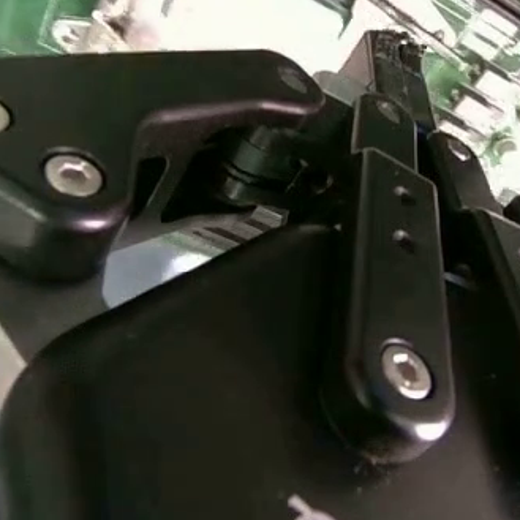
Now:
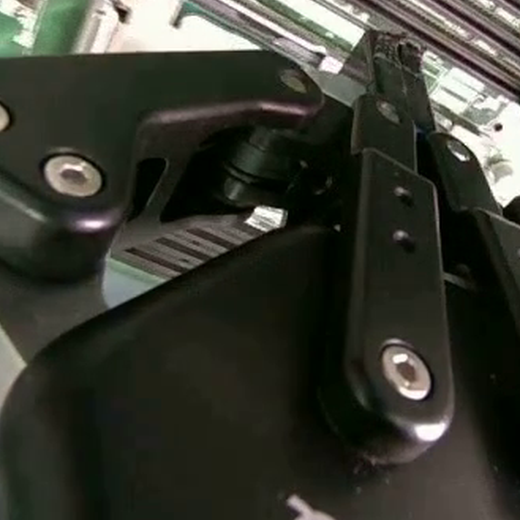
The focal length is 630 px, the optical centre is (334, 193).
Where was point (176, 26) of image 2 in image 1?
out of view
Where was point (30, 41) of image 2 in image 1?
out of view
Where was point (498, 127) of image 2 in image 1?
out of view
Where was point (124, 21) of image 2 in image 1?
out of view
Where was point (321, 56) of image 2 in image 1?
out of view
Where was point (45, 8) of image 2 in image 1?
out of view
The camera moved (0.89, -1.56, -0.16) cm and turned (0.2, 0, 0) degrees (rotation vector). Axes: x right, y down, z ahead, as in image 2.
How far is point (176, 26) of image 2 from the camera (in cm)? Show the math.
Match in image 1: out of view, so can't triangulate
Depth ≈ 16.7 cm
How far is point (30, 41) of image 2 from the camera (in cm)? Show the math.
Match in image 1: out of view, so can't triangulate
Depth ≈ 17.8 cm
